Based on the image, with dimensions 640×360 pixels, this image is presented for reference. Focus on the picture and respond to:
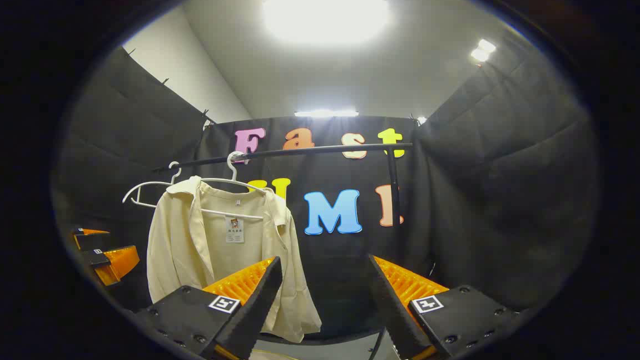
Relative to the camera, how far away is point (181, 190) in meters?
0.308

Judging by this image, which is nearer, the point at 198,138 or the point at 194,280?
the point at 194,280

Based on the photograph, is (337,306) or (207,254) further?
(337,306)

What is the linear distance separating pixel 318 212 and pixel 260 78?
2.463 metres

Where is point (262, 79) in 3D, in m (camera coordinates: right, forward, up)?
(-0.884, 2.196, 1.741)

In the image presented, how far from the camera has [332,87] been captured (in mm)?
2425

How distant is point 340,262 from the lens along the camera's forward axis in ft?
2.872

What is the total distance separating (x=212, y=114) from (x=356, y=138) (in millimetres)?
2132

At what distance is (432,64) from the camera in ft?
5.414

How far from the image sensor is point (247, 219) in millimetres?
442

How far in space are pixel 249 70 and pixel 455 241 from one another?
3114mm

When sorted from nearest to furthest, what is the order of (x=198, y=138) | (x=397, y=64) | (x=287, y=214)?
(x=287, y=214)
(x=198, y=138)
(x=397, y=64)

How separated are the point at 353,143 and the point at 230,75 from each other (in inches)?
94.95

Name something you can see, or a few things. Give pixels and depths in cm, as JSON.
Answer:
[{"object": "shirt", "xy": [218, 252], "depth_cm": 37.3}]

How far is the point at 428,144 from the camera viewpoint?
3.462ft

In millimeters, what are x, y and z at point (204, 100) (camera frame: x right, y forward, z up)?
(-1612, 1849, 1261)

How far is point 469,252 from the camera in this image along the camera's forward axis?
573 mm

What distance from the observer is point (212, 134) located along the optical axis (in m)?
1.214
